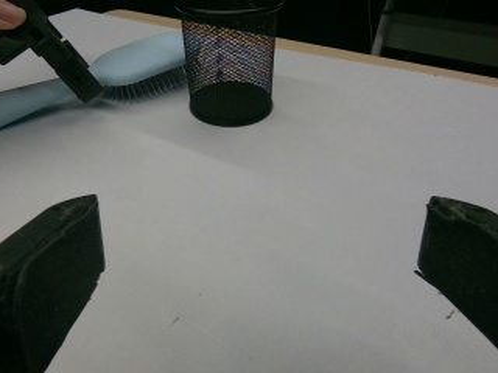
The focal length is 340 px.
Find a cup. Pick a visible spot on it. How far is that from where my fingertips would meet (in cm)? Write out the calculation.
Where the fingertips would meet: pixel (256, 205), depth: about 11.2 cm
Cup: pixel (229, 27), depth: about 25.4 cm
Forward = object depth - fingertip depth = 25.4 - 11.2 = 14.2 cm
Right of the fingertips: about -0.9 cm
Down from the fingertips: about -12.6 cm
Total distance = sqrt(forward^2 + right^2 + down^2) = sqrt(14.2^2 + (-0.9)^2 + (-12.6)^2) = 19.0 cm
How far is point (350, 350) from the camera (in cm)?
16.4
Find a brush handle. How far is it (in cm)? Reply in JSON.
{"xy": [3, 106], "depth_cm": 30.0}
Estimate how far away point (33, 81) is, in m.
0.389
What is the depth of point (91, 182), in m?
0.257
